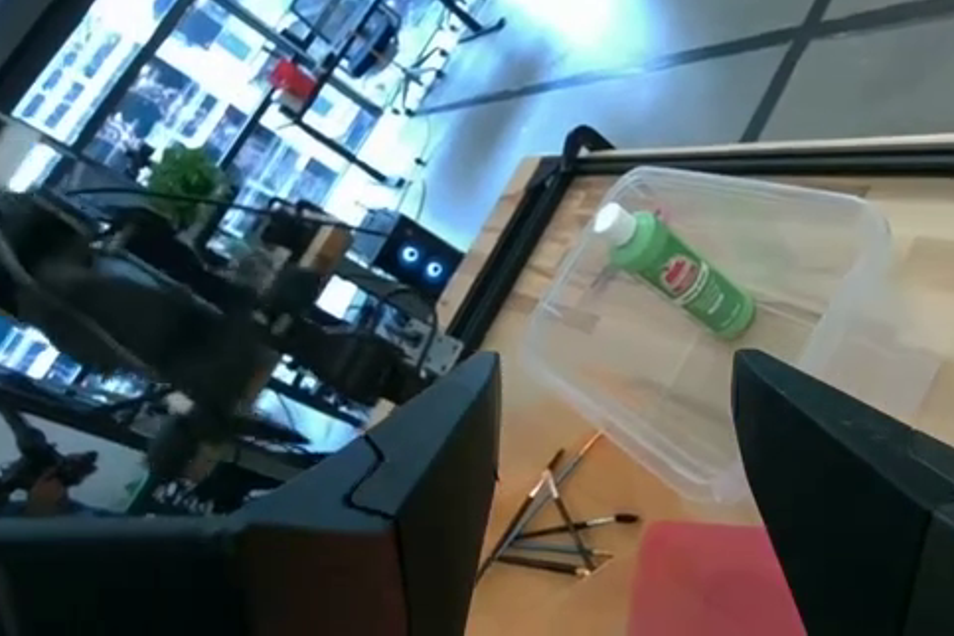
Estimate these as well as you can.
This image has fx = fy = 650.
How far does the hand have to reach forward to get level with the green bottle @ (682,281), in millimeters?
About 383 mm

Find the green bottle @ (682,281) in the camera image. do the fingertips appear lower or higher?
Lower

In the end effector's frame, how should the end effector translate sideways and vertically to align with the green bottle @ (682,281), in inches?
3 in right and 5 in down

